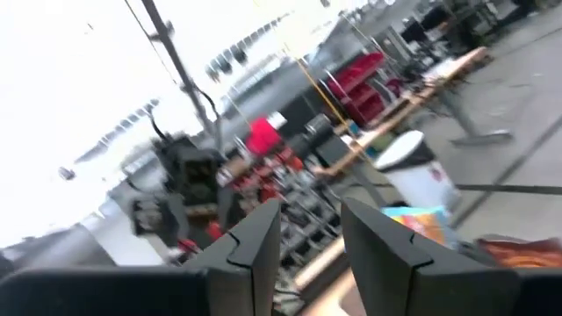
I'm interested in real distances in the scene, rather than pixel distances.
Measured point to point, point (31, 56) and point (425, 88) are 356 cm apart.
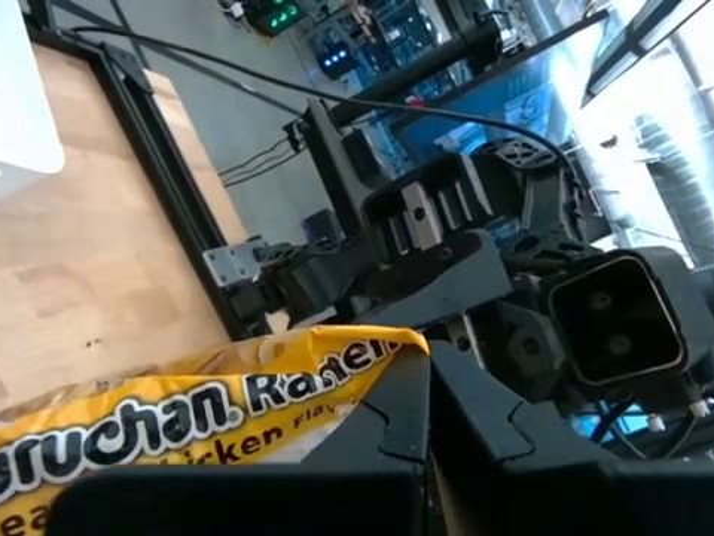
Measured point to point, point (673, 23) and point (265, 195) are 242 cm apart.
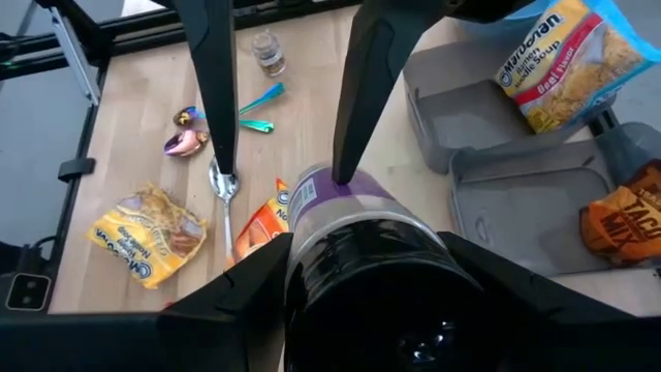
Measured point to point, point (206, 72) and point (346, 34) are 49 cm apart.
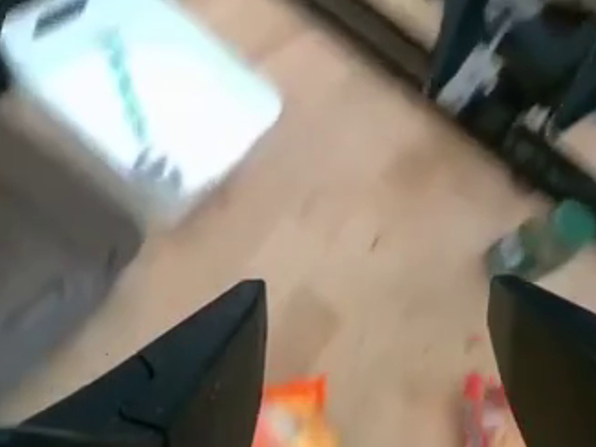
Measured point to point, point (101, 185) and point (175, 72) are 13 cm apart.
